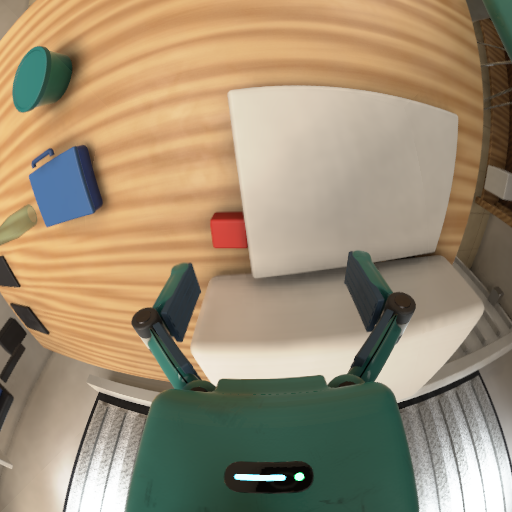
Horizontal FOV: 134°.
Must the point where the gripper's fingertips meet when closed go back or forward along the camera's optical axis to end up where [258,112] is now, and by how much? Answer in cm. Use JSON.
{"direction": "forward", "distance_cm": 3.7}

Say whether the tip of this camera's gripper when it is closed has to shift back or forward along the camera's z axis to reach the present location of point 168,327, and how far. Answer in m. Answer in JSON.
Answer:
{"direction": "back", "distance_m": 0.033}

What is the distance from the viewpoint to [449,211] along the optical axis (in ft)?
0.806

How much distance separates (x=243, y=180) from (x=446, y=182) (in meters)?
0.277

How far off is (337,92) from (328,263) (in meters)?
0.201

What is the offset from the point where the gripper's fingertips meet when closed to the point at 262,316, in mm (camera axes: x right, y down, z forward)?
(-2, 57, 104)

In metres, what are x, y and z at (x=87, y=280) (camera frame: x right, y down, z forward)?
(-0.345, 0.050, 0.355)

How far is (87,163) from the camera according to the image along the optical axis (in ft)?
0.718

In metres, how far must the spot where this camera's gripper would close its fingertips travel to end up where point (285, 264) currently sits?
0.135

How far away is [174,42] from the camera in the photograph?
151 mm

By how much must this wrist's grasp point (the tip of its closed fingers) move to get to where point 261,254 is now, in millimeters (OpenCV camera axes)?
(-3, -12, 122)

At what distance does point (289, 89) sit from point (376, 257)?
0.234m

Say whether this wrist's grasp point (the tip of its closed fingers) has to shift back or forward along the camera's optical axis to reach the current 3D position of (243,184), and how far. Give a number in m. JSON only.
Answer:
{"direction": "forward", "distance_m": 0.076}

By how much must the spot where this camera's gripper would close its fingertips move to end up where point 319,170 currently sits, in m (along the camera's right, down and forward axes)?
(0.056, -0.098, 0.071)

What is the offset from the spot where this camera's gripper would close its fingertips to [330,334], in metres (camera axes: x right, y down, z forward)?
(0.067, 0.070, 0.069)

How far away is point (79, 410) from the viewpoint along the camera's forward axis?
0.665 m

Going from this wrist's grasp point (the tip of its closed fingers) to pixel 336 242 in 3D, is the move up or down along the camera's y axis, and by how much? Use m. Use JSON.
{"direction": "up", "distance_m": 0.027}

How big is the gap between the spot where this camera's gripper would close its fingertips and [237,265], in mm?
184

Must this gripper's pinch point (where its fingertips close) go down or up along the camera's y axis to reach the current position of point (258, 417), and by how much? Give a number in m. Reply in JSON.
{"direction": "down", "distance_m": 0.029}

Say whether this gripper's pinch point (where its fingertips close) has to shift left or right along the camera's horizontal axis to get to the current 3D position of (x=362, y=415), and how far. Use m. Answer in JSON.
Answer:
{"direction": "right", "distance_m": 0.016}
